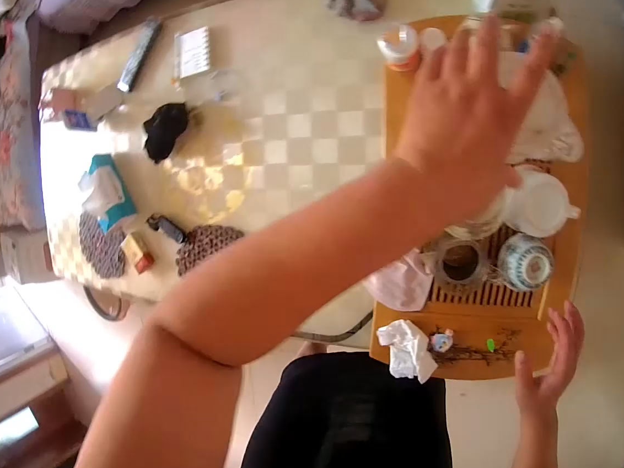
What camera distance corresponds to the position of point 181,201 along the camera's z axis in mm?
675

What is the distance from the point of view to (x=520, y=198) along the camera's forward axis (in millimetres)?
345

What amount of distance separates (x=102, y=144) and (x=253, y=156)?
449 millimetres

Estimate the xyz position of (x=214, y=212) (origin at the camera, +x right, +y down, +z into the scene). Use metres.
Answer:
(-0.195, -0.041, 0.656)

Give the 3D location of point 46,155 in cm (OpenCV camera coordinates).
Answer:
(-84.5, -23.2, 81.1)

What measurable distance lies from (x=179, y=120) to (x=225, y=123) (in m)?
0.092

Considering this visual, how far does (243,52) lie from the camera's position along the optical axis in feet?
1.836

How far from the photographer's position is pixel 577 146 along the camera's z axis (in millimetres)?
324

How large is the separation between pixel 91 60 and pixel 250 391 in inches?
53.16

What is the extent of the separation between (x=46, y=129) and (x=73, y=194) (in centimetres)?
26.6

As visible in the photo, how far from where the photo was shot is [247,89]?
0.578m

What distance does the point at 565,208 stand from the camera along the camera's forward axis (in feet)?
1.116

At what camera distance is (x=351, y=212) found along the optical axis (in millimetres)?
191

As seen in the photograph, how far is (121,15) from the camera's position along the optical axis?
3.409 ft

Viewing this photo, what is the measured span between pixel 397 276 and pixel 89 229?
79.6cm

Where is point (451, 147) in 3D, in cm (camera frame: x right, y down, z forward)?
(8.1, -4.8, 17.8)

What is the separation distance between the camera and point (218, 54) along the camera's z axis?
573 mm

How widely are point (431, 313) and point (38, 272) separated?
160.4 centimetres
